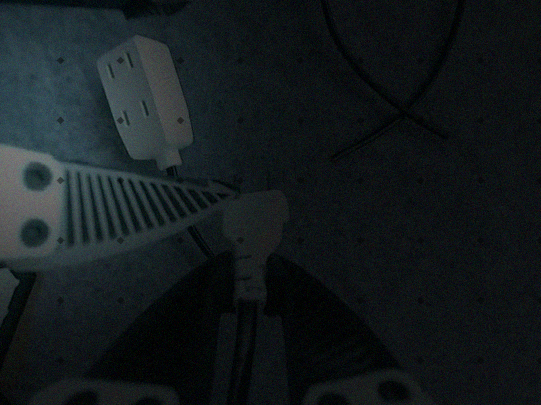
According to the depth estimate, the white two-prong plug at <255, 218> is 130 millimetres from the camera.
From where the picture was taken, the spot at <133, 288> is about 191 millimetres away.
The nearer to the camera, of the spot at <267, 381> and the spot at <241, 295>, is the spot at <241, 295>.
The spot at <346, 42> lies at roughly 202 millimetres from the camera.
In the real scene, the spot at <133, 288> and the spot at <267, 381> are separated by 82 millimetres, point to point.
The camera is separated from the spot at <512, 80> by 206 millimetres.
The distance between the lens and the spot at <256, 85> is 199 millimetres.
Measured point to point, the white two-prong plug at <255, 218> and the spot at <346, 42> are 124 millimetres apart.
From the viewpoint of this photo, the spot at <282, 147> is 198 millimetres away.
